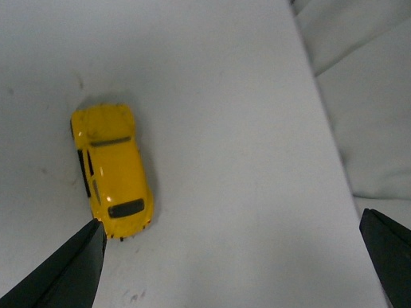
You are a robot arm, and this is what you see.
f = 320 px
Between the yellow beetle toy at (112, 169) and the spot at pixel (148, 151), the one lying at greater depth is the spot at pixel (148, 151).
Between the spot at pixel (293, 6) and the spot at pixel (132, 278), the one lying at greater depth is the spot at pixel (293, 6).
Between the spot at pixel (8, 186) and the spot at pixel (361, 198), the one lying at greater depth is the spot at pixel (361, 198).
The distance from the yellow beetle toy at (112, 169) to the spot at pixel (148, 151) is 6.4 cm.
